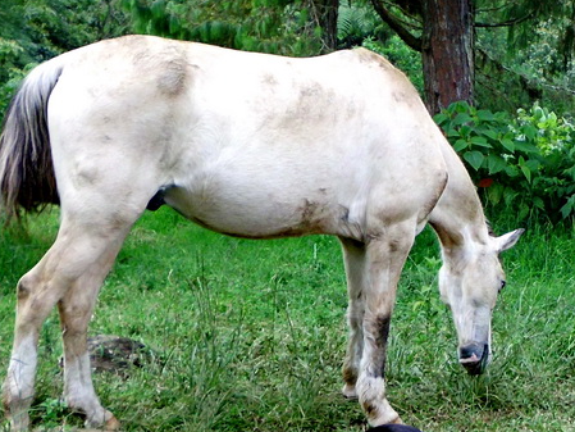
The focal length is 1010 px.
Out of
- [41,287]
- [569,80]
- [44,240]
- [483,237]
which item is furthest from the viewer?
[569,80]

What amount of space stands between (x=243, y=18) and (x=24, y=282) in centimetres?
467

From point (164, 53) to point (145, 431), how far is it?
1668 mm

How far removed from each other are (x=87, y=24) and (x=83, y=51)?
15.3 m

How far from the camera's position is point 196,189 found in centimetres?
460

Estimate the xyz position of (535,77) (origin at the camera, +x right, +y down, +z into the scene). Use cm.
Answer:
(322, -181, 1301)

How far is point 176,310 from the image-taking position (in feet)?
21.1

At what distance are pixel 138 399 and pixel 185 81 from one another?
4.89 ft

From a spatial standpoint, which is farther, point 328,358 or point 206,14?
point 206,14

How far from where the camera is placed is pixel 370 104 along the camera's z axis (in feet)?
16.0

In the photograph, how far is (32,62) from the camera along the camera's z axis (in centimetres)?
1684

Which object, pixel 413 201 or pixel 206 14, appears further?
pixel 206 14

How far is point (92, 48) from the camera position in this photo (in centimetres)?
465

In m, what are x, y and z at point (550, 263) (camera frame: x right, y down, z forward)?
(1.89, 0.33, 7.14)

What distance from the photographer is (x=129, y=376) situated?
527 cm

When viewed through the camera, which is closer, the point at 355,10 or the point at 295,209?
the point at 295,209

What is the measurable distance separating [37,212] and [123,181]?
2.16 ft

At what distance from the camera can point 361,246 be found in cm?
514

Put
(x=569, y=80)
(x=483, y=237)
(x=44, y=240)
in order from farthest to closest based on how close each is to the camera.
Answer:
(x=569, y=80)
(x=44, y=240)
(x=483, y=237)

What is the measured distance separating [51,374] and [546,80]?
8295 millimetres

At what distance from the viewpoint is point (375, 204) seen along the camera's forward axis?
483 cm

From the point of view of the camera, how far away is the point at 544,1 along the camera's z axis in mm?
9088

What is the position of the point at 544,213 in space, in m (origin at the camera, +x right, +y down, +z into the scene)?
(1.96, -0.03, 7.58)
